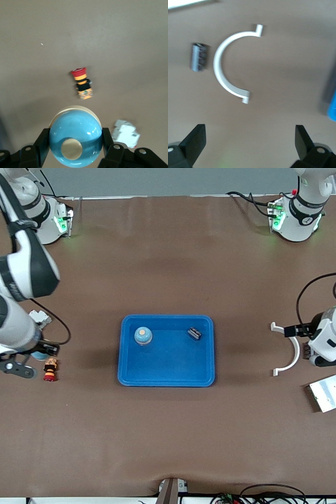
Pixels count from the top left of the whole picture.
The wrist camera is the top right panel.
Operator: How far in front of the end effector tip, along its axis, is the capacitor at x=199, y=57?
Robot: That'd be 18.7 cm.
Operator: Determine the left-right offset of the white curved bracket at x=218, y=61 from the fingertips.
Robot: 8.8 cm left or so.
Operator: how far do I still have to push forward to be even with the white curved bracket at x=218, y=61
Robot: 19.8 cm along the approach axis.
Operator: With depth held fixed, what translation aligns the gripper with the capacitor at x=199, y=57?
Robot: 12.6 cm left and 8.7 cm up, roughly.
